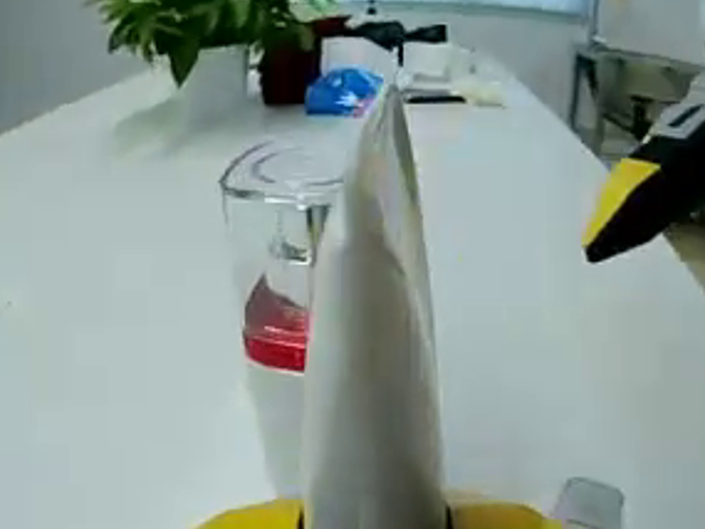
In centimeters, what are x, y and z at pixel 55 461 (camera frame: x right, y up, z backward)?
(-15.7, -10.3, -23.0)

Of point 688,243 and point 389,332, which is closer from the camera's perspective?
point 389,332

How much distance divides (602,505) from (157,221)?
449mm

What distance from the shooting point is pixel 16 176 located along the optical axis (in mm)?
659

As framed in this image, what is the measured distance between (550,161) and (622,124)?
1533 mm

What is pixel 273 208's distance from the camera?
108mm

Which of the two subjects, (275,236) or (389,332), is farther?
(275,236)

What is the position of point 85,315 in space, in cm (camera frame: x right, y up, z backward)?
(-19.7, -3.7, -34.9)

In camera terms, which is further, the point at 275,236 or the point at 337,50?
the point at 337,50

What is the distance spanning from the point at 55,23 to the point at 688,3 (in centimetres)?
286.3

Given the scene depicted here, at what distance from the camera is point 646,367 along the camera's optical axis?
28.7cm

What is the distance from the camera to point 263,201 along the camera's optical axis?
10.7 centimetres

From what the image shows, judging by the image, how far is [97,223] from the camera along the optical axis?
490mm

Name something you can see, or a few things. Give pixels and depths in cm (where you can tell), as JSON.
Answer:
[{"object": "clear-capped bottle", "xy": [280, 263]}, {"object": "white tube", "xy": [372, 386], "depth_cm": 7.0}]

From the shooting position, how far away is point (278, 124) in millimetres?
801

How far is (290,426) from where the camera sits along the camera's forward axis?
13.7cm

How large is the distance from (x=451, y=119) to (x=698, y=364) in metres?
0.592

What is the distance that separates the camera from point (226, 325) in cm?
34.0
